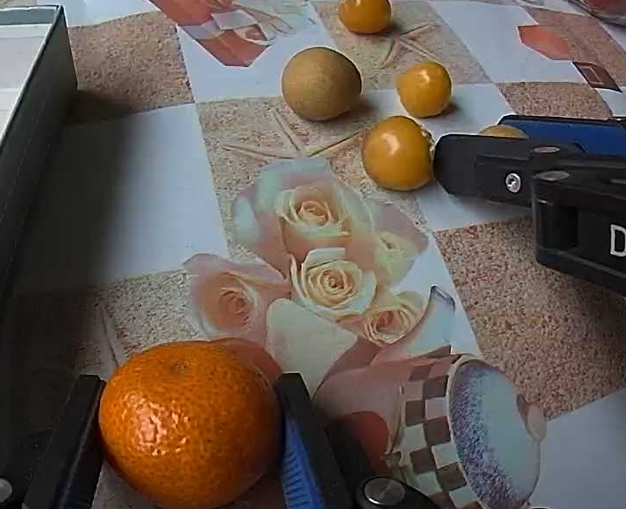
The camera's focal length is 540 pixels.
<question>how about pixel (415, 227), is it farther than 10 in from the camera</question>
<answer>No.</answer>
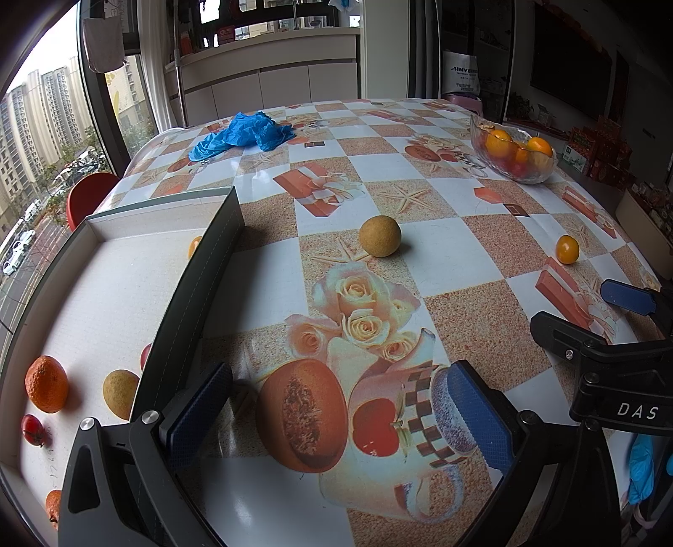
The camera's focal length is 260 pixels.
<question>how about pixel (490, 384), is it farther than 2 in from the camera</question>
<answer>Yes.</answer>
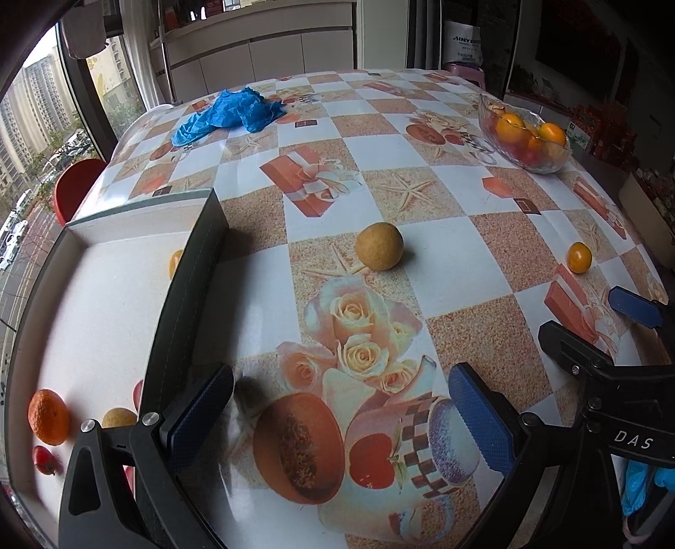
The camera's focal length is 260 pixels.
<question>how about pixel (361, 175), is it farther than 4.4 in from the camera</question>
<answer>Yes.</answer>
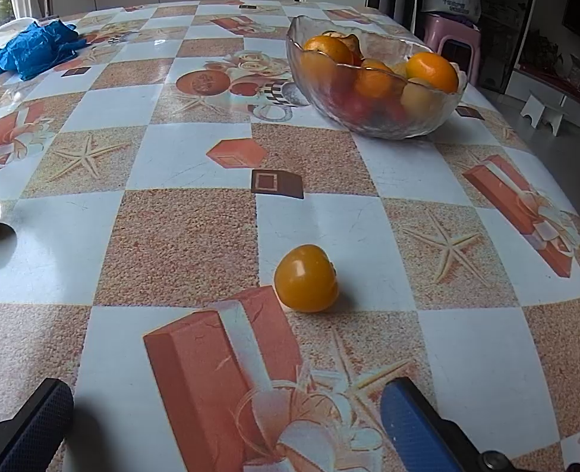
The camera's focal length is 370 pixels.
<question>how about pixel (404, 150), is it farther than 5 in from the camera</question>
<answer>Yes.</answer>
